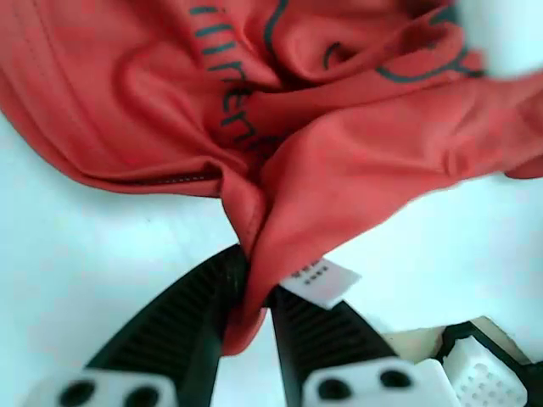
Q1. Report the depth value at the surface at x=186, y=170. Measure in centimeters.
A1. 15.0 cm.

Q2. i need the depth for the surface at x=248, y=376
Measure in centimeters.
A2. 23.4 cm.

Q3. What's the depth of the surface at x=458, y=24 in this frame? Measure in centimeters.
A3. 14.3 cm.

Q4. What's the distance from my viewpoint to the surface at x=198, y=236? Measure in centimeters.
A4. 18.9 cm.

